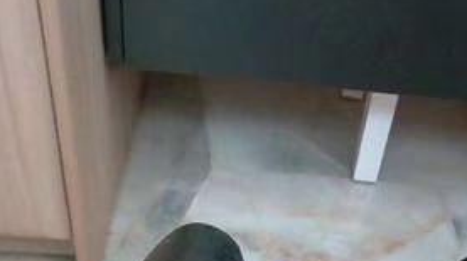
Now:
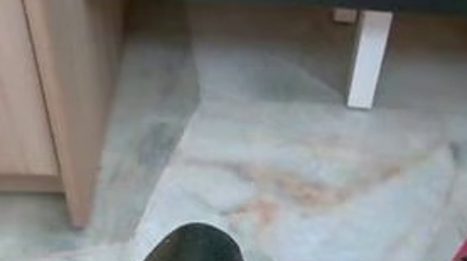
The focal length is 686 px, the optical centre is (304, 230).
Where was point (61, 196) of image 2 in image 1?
[71, 258]
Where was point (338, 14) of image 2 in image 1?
[345, 91]
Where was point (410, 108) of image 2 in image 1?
[414, 183]
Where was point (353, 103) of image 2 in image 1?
[358, 177]
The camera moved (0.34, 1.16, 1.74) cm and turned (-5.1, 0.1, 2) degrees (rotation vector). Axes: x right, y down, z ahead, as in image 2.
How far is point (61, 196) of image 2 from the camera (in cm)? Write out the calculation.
Match in image 1: (71, 258)
Lens distortion: small
Without the rotation = (71, 258) rotated by (5.1, -0.1, -2) degrees = (70, 205)
Parallax in x = 70 - 61 = 9 px, too small to triangulate
Depth ~ 80.8 cm
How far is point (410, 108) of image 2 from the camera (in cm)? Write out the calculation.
Match in image 1: (414, 183)
Lens distortion: small
Without the rotation = (414, 183) rotated by (5.1, -0.1, -2) degrees = (411, 117)
Parallax in y = 117 - 108 = 9 px, too small to triangulate
Depth ~ 100.3 cm
